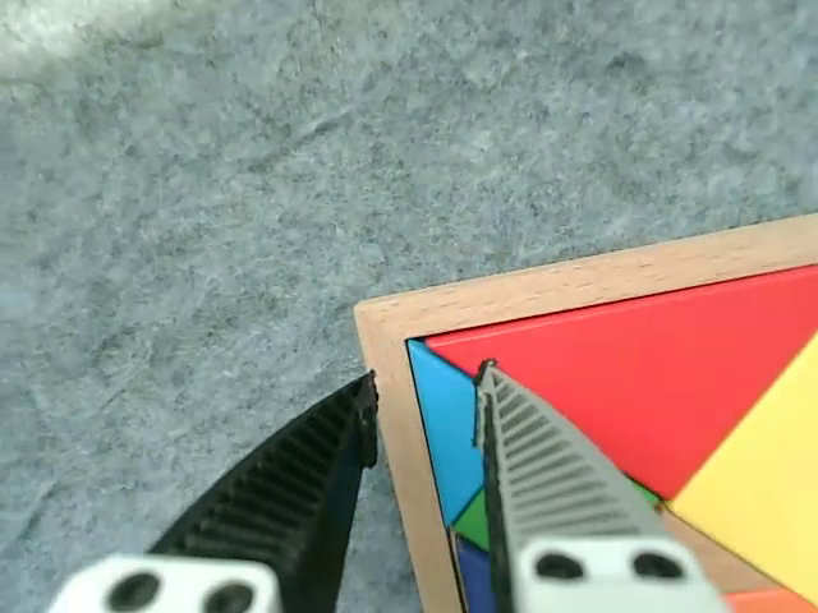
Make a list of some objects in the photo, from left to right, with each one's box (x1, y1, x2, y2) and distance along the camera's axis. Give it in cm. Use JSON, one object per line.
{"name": "wooden puzzle tray", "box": [355, 213, 818, 613], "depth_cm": 12.7}
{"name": "blue triangle block", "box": [408, 341, 483, 526], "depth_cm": 13.3}
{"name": "red triangle block", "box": [427, 266, 818, 499], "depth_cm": 12.9}
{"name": "green puzzle block", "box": [452, 480, 661, 552], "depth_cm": 13.9}
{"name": "blue triangle block", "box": [456, 538, 496, 613], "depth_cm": 14.2}
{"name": "yellow puzzle block", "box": [670, 335, 818, 605], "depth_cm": 13.2}

